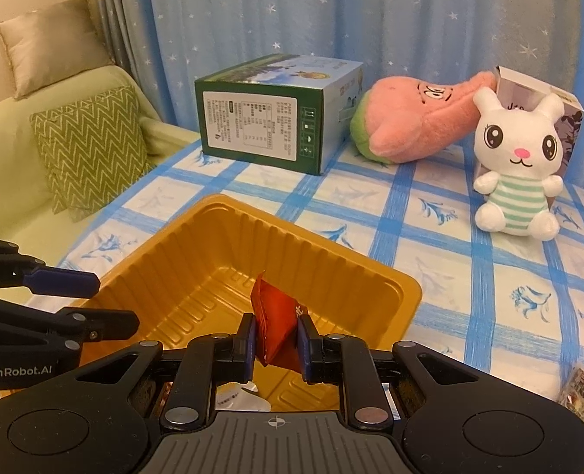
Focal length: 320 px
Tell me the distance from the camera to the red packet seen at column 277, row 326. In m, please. 0.134 m.
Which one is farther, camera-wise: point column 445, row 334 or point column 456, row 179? Point column 456, row 179.
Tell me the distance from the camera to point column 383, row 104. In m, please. 0.430 m.
